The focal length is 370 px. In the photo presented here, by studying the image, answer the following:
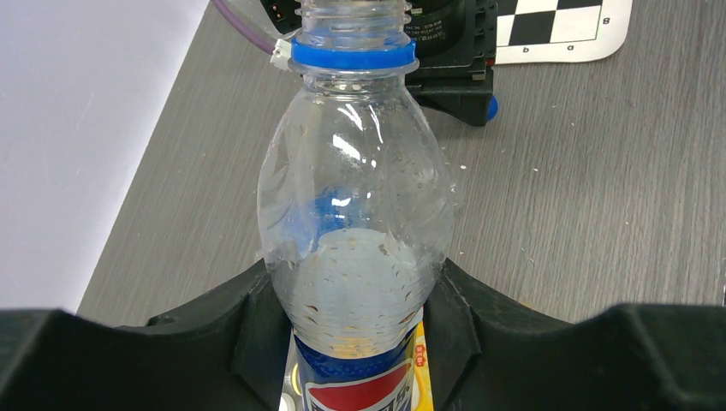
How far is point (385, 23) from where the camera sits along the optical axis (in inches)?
3.22

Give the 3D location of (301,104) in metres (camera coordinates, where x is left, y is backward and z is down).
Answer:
(0.015, -0.088, -0.024)

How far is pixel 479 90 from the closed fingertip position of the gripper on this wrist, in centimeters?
18.5

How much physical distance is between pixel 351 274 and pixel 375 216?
0.60 inches

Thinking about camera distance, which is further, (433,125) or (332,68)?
(433,125)

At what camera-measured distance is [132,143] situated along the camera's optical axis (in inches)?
23.44

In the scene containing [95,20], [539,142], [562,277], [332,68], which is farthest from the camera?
[95,20]

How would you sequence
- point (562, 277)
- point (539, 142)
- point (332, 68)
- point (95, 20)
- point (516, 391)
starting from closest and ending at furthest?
point (516, 391)
point (332, 68)
point (562, 277)
point (539, 142)
point (95, 20)

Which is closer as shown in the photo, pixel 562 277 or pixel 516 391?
pixel 516 391

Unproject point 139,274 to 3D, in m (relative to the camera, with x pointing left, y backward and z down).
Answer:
(0.310, -0.509, 0.094)

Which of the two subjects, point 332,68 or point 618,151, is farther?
point 618,151

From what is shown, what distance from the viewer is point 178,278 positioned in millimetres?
471

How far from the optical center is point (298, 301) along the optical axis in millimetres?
97

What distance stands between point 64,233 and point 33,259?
4.9 centimetres

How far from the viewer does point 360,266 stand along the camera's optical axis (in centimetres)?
8.9

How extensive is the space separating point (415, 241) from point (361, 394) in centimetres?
5.5

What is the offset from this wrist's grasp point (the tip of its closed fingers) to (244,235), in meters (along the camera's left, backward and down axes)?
(0.139, -0.293, 0.016)

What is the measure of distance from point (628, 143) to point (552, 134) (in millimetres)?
56

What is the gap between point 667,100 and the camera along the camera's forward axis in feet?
0.94

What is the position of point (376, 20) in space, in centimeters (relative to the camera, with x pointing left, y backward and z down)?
(-0.3, -8.1, -4.1)

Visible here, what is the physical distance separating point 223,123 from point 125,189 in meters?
0.21

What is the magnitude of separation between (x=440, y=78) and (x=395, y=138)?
0.21 metres

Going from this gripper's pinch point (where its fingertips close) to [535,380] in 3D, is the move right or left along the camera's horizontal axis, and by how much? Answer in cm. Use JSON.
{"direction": "right", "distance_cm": 2.9}

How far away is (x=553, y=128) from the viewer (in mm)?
319

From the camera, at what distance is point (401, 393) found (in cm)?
12.4

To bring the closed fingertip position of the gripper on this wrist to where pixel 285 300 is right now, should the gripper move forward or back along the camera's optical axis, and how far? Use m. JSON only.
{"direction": "back", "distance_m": 0.047}

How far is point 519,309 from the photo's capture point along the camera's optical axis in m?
0.08
